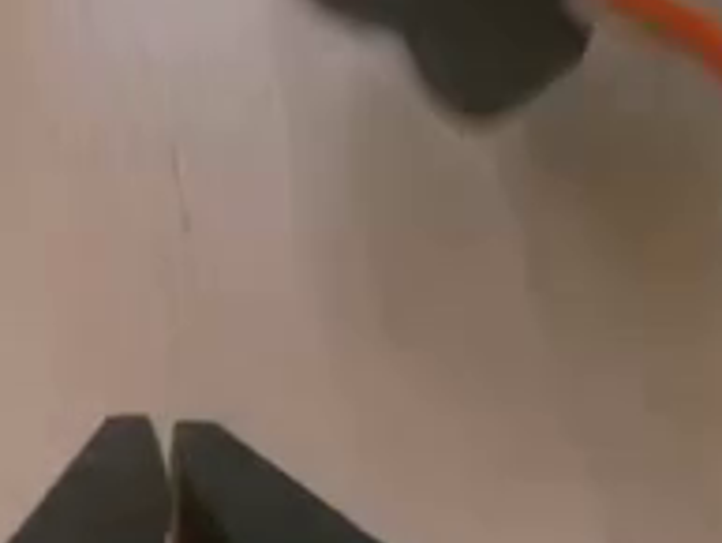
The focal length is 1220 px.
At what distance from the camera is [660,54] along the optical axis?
0.331 metres

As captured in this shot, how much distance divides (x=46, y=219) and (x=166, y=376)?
4.8 centimetres

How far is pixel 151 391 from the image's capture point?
0.249 m

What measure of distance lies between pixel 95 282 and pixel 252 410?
0.044 metres

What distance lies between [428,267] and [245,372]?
0.050 meters

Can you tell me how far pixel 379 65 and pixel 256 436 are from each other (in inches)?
4.24

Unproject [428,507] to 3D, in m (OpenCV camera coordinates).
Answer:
(0.012, 0.046, 0.248)

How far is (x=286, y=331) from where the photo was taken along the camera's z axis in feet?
0.867

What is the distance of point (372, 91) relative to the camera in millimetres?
307

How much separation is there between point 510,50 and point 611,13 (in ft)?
0.265

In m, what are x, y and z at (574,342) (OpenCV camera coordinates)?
(0.043, 0.015, 0.277)

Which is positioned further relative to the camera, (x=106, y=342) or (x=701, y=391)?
(x=701, y=391)

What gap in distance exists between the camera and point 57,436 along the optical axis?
24.0 centimetres

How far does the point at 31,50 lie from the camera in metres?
0.295

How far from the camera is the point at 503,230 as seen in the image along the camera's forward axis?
0.290 meters

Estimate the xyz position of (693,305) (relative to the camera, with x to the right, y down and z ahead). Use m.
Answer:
(0.069, 0.008, 0.289)

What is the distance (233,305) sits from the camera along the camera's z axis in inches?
10.44

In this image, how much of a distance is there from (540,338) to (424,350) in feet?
0.083

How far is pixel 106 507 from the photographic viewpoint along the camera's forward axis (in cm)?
8.5
